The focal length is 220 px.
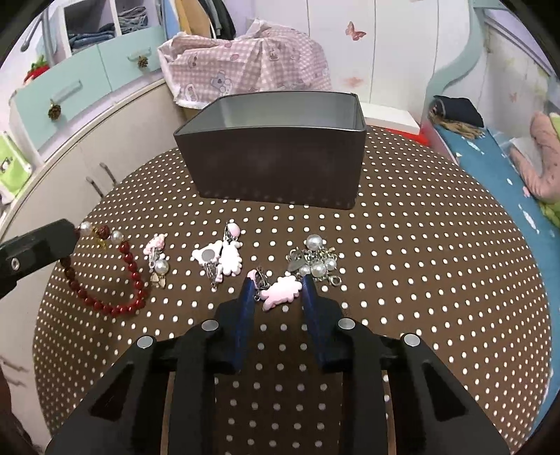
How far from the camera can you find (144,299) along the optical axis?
133 mm

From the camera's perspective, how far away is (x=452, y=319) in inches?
3.87

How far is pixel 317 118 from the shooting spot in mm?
195

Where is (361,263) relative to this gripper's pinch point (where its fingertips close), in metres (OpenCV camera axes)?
(0.055, -0.017, 0.006)

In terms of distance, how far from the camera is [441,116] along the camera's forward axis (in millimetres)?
807

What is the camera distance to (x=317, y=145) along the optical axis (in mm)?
128

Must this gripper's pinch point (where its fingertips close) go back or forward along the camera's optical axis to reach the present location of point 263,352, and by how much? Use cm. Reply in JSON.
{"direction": "back", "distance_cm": 2.2}

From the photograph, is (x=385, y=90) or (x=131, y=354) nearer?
(x=131, y=354)

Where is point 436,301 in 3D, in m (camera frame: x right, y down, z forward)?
(0.105, 0.045, 0.109)

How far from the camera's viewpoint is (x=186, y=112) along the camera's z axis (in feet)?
2.629

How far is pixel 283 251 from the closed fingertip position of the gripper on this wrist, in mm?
31

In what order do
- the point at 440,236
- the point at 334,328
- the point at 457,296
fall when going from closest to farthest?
the point at 334,328 → the point at 457,296 → the point at 440,236

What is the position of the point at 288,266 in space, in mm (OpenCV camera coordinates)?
(8, 21, 140)

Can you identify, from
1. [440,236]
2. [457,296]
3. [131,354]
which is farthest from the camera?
[440,236]

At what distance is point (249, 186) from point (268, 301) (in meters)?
0.094

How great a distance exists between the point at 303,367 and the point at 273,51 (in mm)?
816

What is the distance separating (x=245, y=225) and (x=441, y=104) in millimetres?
1334

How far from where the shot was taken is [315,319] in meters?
0.082

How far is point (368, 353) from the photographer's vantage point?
6.0 centimetres

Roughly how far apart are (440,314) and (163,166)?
32.5cm

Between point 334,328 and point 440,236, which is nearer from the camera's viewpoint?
point 334,328

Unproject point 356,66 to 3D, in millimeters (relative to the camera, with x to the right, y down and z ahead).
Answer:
(497, -1030, 975)

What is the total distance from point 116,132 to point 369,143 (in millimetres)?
762

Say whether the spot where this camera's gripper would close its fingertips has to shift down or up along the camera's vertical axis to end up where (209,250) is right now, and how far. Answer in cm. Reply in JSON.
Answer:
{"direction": "up", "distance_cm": 2.5}

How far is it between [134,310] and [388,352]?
15.9 centimetres

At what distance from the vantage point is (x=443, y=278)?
11.7cm

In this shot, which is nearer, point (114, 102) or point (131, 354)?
point (131, 354)
